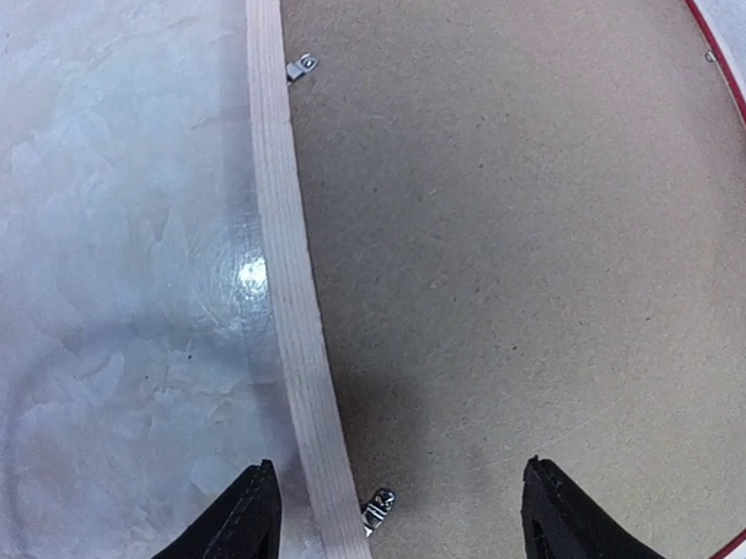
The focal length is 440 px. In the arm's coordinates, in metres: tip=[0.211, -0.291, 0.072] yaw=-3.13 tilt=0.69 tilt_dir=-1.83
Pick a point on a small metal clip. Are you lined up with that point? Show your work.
Small metal clip: at (299, 68)
Where the gripper would land if lowered vertically: (365, 444)
Offset right in the image: about -0.028 m
Offset up in the image: about 0.148 m
Image right, in the arm's axes = (cos(yaw), sin(yaw)) = (cos(-3.13), sin(-3.13)) = (-1.000, -0.012)
Image up, in the arm's axes = (-sin(yaw), cos(yaw)) = (0.012, -1.000)
Move = offset right * image right + offset up * image up = -0.028 * (-1.000, -0.012) + 0.148 * (0.012, -1.000) = (0.030, -0.148) m
Target = tip + move = (0.211, -0.291) + (0.030, -0.148) = (0.241, -0.439) m
Distance to move = sqrt(0.030^2 + (-0.148)^2) = 0.151 m
Lined up (within 0.02 m)? 0.151 >= 0.02, so no
